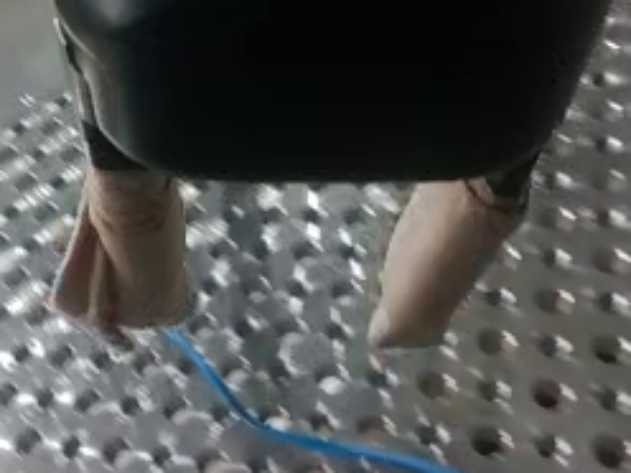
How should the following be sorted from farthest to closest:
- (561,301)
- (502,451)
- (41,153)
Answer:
(41,153)
(561,301)
(502,451)

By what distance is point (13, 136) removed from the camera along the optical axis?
0.980 ft

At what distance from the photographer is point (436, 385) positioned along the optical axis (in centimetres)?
20.6

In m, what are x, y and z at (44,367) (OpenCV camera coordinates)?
(-0.083, 0.040, 0.232)

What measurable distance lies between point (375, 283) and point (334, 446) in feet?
0.166

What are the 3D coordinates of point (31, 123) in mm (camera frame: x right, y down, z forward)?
(-113, -45, 301)

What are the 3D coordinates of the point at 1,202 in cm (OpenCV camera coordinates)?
(-11.6, -1.3, 27.8)

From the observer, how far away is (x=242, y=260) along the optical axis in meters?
0.242

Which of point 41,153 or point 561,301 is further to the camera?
point 41,153

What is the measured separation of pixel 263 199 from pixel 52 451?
0.102 m

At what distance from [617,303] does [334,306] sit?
0.075 metres

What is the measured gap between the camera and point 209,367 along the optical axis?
22.1cm

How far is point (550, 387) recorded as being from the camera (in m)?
0.201

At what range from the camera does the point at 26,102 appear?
30.9 cm

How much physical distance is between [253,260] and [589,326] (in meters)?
0.097

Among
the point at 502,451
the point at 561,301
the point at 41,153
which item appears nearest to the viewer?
the point at 502,451

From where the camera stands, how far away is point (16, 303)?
9.78 inches

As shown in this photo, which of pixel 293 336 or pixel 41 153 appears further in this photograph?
pixel 41 153

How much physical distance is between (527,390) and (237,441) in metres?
0.076

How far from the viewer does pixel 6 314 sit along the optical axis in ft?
0.808

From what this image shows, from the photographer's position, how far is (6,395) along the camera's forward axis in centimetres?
22.8

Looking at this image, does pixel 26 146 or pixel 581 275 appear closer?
pixel 581 275

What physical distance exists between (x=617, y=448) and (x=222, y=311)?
0.364 feet
